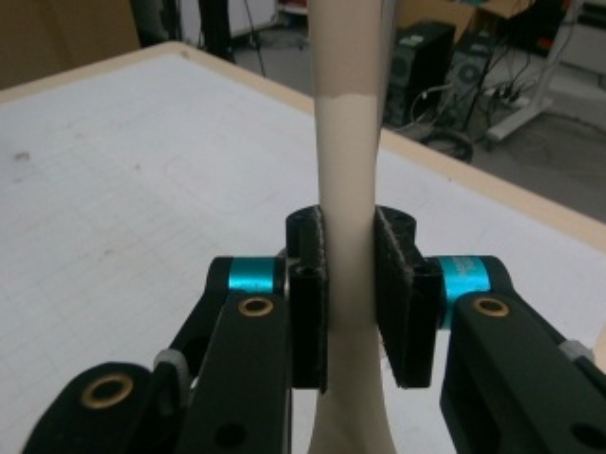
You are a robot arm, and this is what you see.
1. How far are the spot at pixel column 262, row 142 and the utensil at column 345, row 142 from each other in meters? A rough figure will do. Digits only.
0.48
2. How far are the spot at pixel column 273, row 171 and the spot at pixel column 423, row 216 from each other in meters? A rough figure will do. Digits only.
0.19
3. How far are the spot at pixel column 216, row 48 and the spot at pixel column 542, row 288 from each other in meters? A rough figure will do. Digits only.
1.49
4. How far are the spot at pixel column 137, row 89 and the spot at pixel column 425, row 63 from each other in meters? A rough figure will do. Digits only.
1.40
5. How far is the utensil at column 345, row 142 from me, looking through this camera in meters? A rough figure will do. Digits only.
0.09
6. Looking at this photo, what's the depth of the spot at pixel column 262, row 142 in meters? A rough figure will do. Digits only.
0.55
